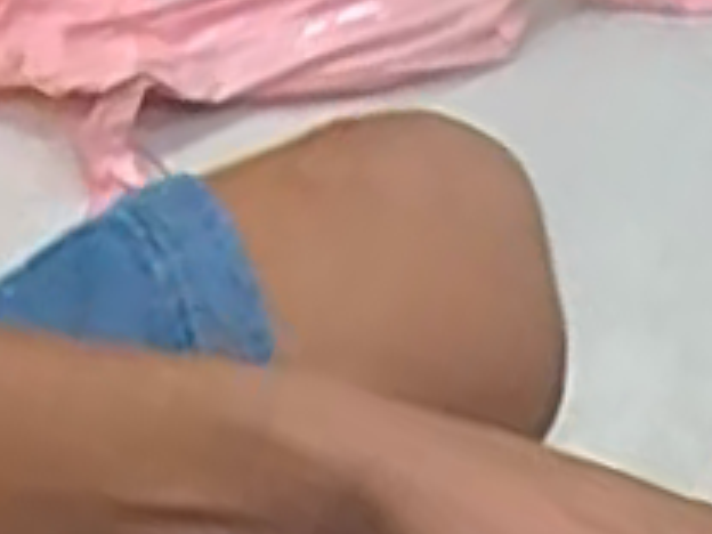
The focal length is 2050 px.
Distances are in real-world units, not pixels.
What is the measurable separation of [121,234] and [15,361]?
0.082 meters

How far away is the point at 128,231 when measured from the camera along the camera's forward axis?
0.492m

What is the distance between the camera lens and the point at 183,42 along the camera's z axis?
1.288m

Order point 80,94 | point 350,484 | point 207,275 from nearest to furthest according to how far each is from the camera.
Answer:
point 350,484 → point 207,275 → point 80,94

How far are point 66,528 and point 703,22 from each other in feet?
3.347

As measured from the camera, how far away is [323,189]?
0.493m

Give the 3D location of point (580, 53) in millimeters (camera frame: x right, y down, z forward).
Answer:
(148, -141, 1349)

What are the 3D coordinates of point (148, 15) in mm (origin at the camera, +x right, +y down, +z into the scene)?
(-133, -161, 1307)

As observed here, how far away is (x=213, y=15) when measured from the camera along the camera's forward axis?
4.327 ft

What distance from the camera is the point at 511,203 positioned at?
1.667ft

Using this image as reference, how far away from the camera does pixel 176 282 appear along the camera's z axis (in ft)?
1.576

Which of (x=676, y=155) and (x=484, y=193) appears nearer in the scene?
(x=484, y=193)

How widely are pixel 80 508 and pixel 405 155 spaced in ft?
0.440

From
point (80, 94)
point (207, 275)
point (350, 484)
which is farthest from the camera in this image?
point (80, 94)

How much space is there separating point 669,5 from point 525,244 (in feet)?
2.987

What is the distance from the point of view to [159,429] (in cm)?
40.9

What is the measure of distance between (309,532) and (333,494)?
10mm

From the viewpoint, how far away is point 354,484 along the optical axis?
0.403 metres

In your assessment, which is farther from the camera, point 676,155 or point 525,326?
point 676,155

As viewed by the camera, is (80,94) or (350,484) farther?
(80,94)

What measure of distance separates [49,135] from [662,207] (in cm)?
38.2

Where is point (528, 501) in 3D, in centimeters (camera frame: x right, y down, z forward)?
(3.4, 4.6, 40.0)

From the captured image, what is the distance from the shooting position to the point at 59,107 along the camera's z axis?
1.208 m
